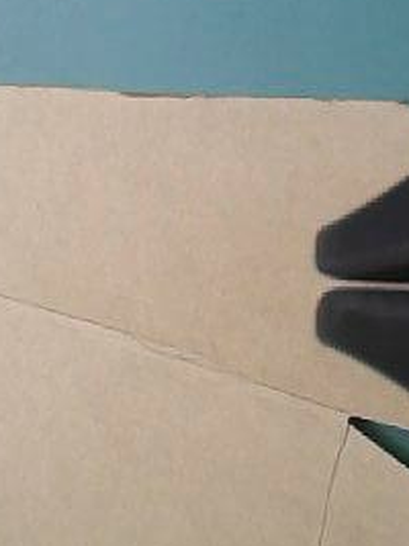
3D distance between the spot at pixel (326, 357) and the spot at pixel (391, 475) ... 43 mm.
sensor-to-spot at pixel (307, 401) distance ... 336 mm.
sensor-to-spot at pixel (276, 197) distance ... 350 mm.
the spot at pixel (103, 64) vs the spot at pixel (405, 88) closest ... The spot at pixel (405, 88).
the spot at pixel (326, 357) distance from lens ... 332 mm.
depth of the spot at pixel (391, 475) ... 313 mm.
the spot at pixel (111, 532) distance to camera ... 401 mm.
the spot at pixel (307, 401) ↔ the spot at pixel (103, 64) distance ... 170 mm.
